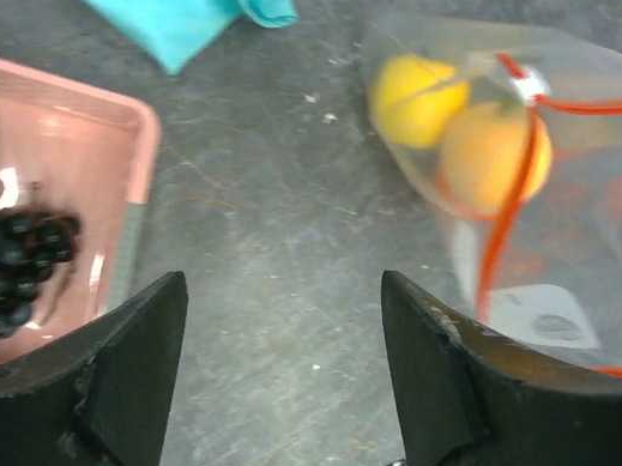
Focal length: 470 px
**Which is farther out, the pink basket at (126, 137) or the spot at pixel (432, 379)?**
pink basket at (126, 137)

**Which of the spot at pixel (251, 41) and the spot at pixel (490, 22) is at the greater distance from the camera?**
spot at pixel (490, 22)

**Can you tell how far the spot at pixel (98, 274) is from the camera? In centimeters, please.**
36.0

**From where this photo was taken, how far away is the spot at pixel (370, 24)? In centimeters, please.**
44.1

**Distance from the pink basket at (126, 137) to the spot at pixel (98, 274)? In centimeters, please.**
11.1

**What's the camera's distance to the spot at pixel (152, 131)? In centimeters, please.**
29.5

